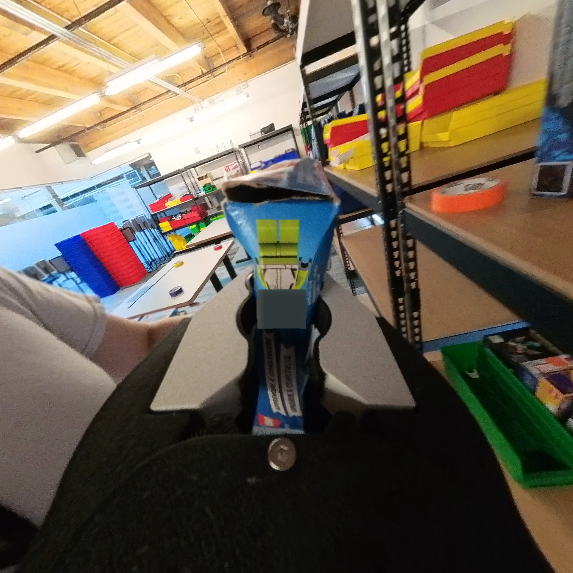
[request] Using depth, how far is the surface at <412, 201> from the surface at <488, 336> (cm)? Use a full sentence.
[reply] The real-world distance between the surface at <412, 201> and the surface at <488, 336> is approximately 43.1 centimetres.
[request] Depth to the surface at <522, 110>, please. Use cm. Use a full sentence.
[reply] Measured from the camera, the surface at <522, 110> is 77.0 centimetres away.
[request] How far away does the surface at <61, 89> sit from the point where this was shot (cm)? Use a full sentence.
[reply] The surface at <61, 89> lies at roughly 362.7 centimetres from the camera.
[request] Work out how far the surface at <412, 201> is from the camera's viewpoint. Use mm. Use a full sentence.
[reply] The surface at <412, 201> has a depth from the camera of 481 millimetres.
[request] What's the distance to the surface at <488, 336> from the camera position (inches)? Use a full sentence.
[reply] Seen from the camera, the surface at <488, 336> lies at a depth of 24.7 inches.
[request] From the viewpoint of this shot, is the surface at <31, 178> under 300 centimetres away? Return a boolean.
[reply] False
